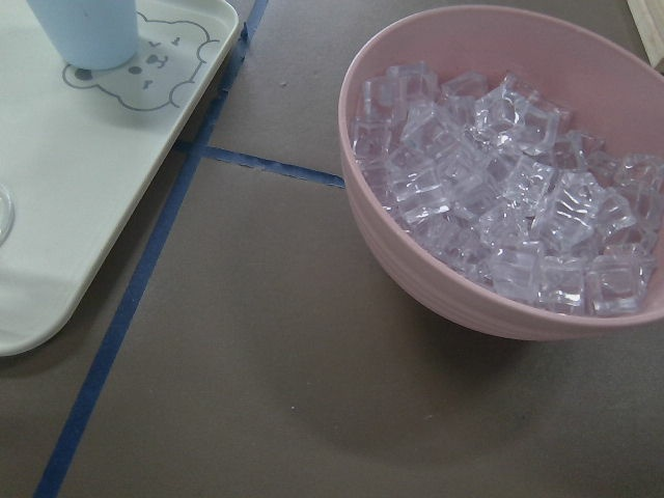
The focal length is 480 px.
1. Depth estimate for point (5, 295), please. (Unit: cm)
26.0
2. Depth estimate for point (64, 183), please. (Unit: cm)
29.9
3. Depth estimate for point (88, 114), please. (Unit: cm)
32.9
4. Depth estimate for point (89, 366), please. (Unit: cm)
24.7
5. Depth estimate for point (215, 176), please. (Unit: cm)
31.7
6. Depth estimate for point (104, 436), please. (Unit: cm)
23.2
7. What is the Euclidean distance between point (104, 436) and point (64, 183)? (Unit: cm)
15.8
